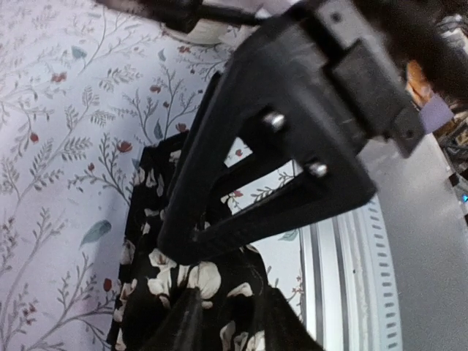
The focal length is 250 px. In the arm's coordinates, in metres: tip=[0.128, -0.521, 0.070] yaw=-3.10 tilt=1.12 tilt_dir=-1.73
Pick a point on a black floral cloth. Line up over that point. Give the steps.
Black floral cloth: pixel (229, 283)
Spot straight below the gripper: (194, 308)
Offset right in the picture ~ 0.005 m
Offset up in the picture ~ 0.010 m
Picture right, in the arm's axes = (cos(yaw), sin(yaw)) = (cos(-3.10), sin(-3.10)) = (-0.999, -0.042)
Picture up, in the arm's axes = (-sin(yaw), cos(yaw)) = (0.042, -0.999)
Move = offset right * picture right + offset up * picture up = 0.005 * (-0.999, -0.042) + 0.010 * (0.042, -0.999) = (-0.005, -0.010) m
New position = tip + move = (0.128, -0.521) + (-0.005, -0.010) = (0.123, -0.531) m
Length of the move = sqrt((-0.005)**2 + (-0.010)**2) = 0.011 m
Lined up to begin with (within 0.02 m)? 0.011 < 0.02, so yes
